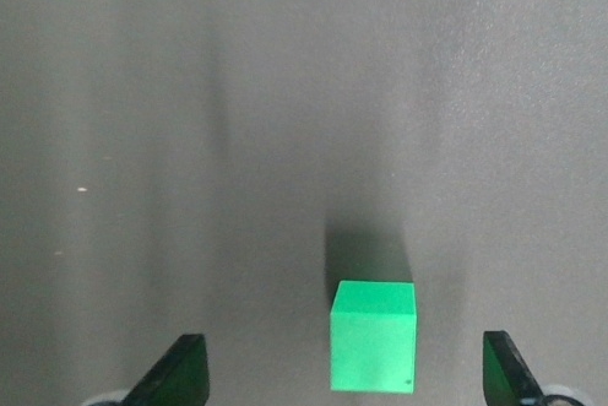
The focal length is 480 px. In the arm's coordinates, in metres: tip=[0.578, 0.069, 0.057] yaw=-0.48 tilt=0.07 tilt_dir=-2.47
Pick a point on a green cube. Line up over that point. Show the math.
Green cube: pixel (373, 337)
Where the gripper would land: (353, 325)
Error right in the picture: about 0.008 m
Error up in the picture: about -0.005 m
Picture right, in the arm's axes = (cos(yaw), sin(yaw)) = (cos(-0.48), sin(-0.48)) = (0.887, -0.462)
Picture up, in the arm's axes = (-sin(yaw), cos(yaw)) = (0.462, 0.887)
Move = error right * picture right + error up * picture up = 0.008 * (0.887, -0.462) + (-0.005) * (0.462, 0.887) = (0.005, -0.008) m
Target = tip + move = (0.578, 0.069) + (0.005, -0.008) = (0.583, 0.061) m
Distance to move = sqrt(0.005^2 + (-0.008)^2) = 0.009 m
Lined up already (within 0.02 m)? 0.009 < 0.02, so yes
